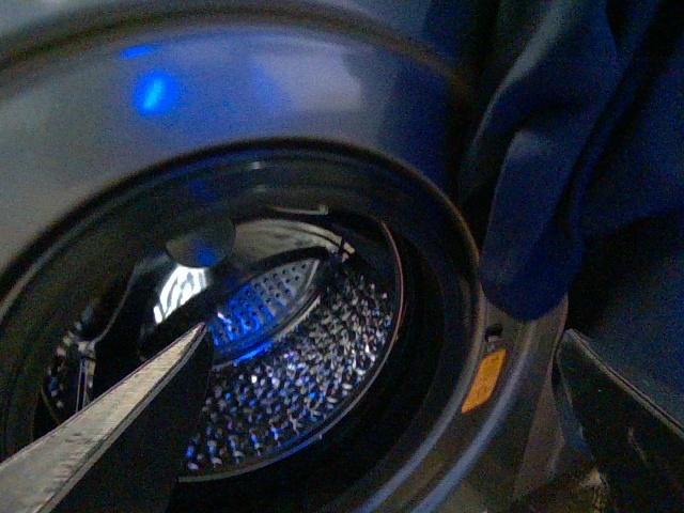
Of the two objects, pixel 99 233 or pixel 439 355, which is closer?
pixel 99 233

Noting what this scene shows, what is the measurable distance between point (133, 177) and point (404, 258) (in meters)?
0.257

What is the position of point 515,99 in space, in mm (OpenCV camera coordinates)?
(77, -72, 187)

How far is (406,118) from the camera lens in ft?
0.790

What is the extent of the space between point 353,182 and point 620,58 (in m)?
0.135

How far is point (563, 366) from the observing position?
0.097m

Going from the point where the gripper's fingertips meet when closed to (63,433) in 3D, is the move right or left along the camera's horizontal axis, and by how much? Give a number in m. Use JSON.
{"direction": "left", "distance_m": 0.052}

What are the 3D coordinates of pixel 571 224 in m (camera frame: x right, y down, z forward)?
(0.110, -0.018, 0.203)

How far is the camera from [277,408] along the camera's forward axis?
1.891 ft

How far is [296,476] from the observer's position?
46.7 centimetres

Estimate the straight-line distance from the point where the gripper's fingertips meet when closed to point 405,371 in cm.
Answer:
36.9

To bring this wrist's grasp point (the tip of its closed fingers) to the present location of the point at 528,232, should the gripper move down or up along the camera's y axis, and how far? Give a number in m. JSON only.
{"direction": "up", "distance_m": 0.033}

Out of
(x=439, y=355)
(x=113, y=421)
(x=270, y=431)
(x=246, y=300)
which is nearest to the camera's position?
(x=113, y=421)

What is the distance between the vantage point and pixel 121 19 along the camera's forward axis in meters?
0.167

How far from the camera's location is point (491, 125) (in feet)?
0.684

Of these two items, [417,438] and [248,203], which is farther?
[417,438]

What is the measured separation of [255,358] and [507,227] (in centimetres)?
54.4

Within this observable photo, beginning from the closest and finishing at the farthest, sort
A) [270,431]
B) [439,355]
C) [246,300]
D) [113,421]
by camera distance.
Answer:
1. [113,421]
2. [439,355]
3. [270,431]
4. [246,300]

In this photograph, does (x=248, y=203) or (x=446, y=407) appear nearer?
(x=248, y=203)

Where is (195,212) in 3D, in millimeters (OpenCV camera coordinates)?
(-74, -26, 216)

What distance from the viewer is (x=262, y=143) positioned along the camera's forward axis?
216mm

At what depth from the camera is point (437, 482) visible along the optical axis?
0.463 metres

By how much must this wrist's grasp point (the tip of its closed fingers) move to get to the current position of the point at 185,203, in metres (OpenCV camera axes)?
(-0.088, -0.048, 0.111)

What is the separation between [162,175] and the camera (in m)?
0.203

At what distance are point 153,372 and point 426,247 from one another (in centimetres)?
25.1

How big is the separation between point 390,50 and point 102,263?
0.593 feet

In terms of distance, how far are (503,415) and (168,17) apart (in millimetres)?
458
